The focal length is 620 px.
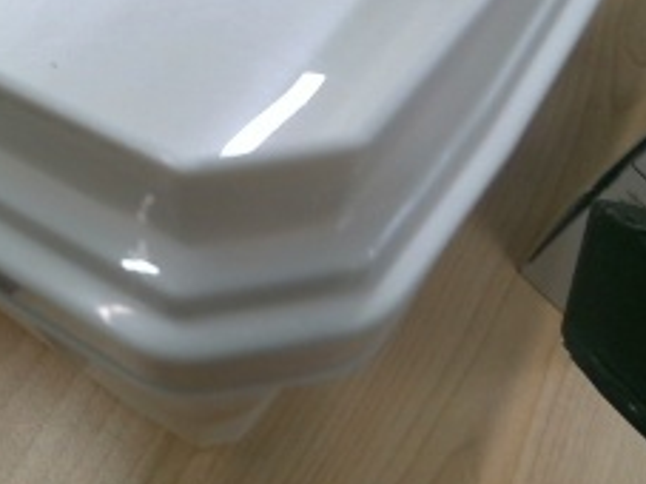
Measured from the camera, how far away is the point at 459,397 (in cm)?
18.8

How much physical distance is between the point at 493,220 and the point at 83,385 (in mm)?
142

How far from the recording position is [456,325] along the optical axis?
0.20 m

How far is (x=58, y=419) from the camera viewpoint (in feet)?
0.54

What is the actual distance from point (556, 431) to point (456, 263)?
5.6cm

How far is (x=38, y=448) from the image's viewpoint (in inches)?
6.31

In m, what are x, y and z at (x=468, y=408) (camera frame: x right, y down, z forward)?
(0.041, 0.048, 0.187)

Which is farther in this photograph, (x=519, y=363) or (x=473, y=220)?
(x=473, y=220)

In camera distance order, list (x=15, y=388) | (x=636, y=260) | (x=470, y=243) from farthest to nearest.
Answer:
(x=470, y=243) > (x=15, y=388) > (x=636, y=260)

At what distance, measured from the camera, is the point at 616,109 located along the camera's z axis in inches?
9.82

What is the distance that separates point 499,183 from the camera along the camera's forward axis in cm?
22.5

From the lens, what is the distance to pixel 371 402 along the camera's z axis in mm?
183

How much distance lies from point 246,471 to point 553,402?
0.09 m

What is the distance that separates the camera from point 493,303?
20.4 cm

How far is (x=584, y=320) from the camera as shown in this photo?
89 millimetres

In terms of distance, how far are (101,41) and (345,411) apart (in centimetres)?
12.8

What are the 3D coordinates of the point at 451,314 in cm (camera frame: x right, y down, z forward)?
(3.8, 2.2, 20.0)

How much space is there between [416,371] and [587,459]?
0.168 ft

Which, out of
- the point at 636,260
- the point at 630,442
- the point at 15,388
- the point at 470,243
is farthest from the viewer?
the point at 470,243

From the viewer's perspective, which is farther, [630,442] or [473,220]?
[473,220]

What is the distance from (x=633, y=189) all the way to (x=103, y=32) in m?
0.14

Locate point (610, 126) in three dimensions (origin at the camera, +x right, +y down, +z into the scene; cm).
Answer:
(10.4, -4.3, 24.5)
